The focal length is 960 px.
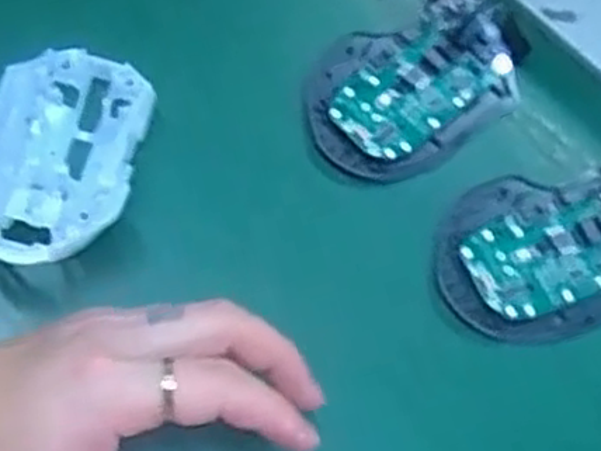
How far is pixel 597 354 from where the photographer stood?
17.33 inches

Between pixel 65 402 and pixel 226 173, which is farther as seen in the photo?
pixel 226 173

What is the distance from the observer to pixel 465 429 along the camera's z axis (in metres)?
0.417

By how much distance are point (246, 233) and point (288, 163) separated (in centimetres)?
4.2

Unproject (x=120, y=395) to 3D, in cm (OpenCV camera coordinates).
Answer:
(-6.2, 5.8, 32.5)

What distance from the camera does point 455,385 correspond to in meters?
0.424

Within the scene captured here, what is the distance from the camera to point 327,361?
16.51 inches

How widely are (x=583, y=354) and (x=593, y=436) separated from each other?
3.5 centimetres

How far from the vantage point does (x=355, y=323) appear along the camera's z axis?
0.427 metres

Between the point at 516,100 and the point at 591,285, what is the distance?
0.096m

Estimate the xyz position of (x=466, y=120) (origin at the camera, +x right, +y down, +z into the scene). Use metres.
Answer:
(0.077, -0.050, 0.475)

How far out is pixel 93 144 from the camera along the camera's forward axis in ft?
1.448

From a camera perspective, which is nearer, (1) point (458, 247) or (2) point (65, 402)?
(2) point (65, 402)

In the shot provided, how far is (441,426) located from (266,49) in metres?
0.196

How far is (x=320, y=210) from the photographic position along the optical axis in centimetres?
44.7

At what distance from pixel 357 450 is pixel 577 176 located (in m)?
0.168

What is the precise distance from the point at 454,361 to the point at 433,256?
0.048m

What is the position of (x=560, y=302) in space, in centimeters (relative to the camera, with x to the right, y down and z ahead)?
(11.2, 3.4, 44.5)

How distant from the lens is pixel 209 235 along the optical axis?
43.6 centimetres

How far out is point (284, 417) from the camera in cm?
34.5
